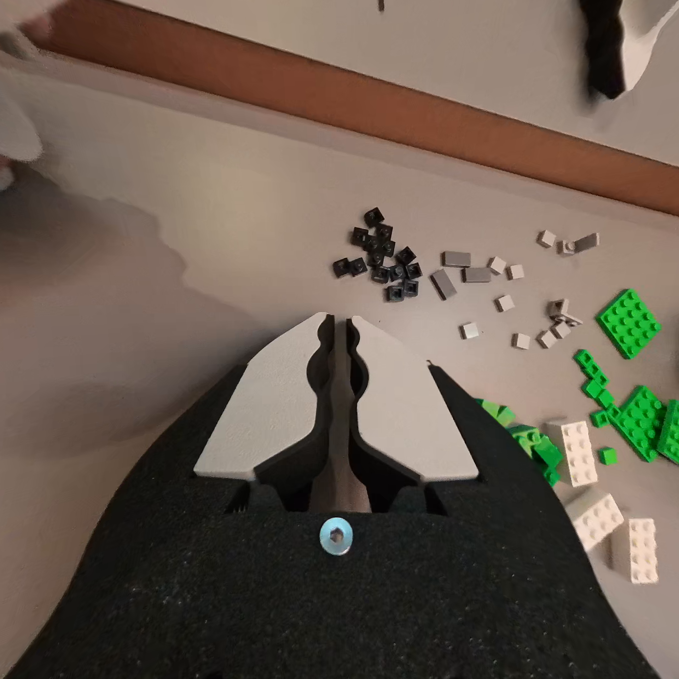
Input: How far is the bright green square plate at (628, 323) from where the picture was taken (cm)?
Output: 17 centimetres.
Input: What is the distance between the camera and the table at (184, 294) (cm)?
Output: 14 centimetres.
Input: How far would I have to move to get from the bright green square plate at (628, 323) to the table at (184, 294) in a straight line (cm)?
Output: 25 centimetres.
Input: Depth comparison between pixel (657, 357) and pixel (65, 204): which is farther?
Output: Pixel (657, 357).
